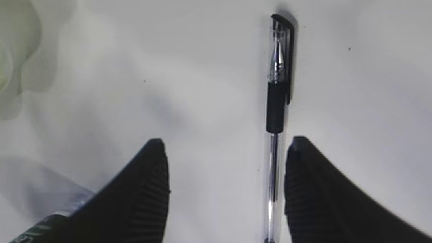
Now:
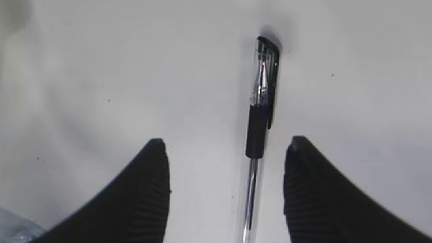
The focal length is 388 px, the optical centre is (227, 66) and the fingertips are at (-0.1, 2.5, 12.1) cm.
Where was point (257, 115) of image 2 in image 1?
[274, 92]
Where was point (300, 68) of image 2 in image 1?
[316, 44]
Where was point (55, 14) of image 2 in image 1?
[96, 5]
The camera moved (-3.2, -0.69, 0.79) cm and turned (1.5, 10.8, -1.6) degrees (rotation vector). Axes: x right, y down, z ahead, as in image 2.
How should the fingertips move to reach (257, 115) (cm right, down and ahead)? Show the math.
Same point in image 1: (274, 92)
Lens distortion: small
Corrected for the turn = (274, 92) rotated by (-1.5, -10.8, 1.6) degrees = (200, 102)
Shift in x = 200 - 257 = -57 px
Pixels from centre = 200 - 227 = -27 px
Depth = (focal length · move right - pixels from centre · move ahead) / shift = (388 · (-3.2) - (-27) · 0.79) / (-57) = (-1241.6 - (-21.33)) / (-57) = -1220.27 / (-57) = 21.4 cm
Right of the camera = (x - centre x) · depth / focal length = (257 - 227) · 21.4 / 388 = 1.7 cm
Down from the camera = (y - centre y) · depth / focal length = (115 - 66) · 21.4 / 388 = 2.7 cm
Offset = (right, down, depth) - fingertips = (1.7, 2.7, 21.4) - (-0.1, 2.5, 12.1) = (1.8, 0.2, 9.3) cm
Between the fingers? no
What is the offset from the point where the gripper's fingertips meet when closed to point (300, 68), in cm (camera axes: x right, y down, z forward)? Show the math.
Same point in image 1: (316, 44)
Lens distortion: small
Corrected for the turn = (316, 44) rotated by (-1.5, -10.8, 1.6) degrees = (242, 56)
Shift in x = 242 - 300 = -58 px
Pixels from centre = 242 - 227 = 15 px
Depth = (focal length · move right - pixels from centre · move ahead) / shift = (388 · (-3.2) - 15 · 0.79) / (-58) = (-1241.6 - 11.85) / (-58) = -1253.45 / (-58) = 21.6 cm
Right of the camera = (x - centre x) · depth / focal length = (300 - 227) · 21.6 / 388 = 4.1 cm
Down from the camera = (y - centre y) · depth / focal length = (68 - 66) · 21.6 / 388 = 0.1 cm
Offset = (right, down, depth) - fingertips = (4.1, 0.1, 21.6) - (-0.1, 2.5, 12.1) = (4.2, -2.4, 9.5) cm
Between the fingers? no
